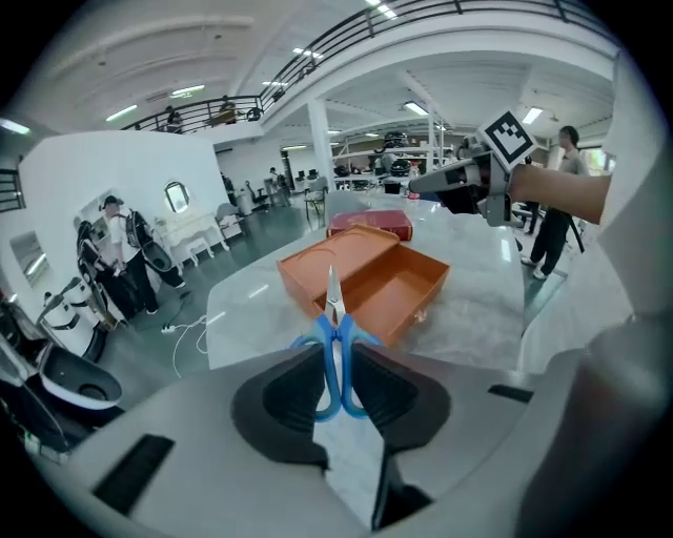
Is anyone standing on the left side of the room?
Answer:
Yes, someone is.
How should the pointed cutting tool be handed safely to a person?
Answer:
Keep the blades closed and pointed away from the person, offering the handles first.
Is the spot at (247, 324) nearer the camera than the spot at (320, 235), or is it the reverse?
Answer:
The spot at (247, 324), I think.
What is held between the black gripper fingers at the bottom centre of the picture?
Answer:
Blue-handled scissors
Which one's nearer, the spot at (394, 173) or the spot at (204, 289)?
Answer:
The spot at (204, 289), by the look of it.
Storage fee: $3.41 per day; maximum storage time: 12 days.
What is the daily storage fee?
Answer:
The storage fee is $3.41 per day.
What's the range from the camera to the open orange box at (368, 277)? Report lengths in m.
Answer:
Close to 0.34 m.
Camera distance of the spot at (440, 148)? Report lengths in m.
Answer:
The spot at (440, 148) sits about 1.78 m away.
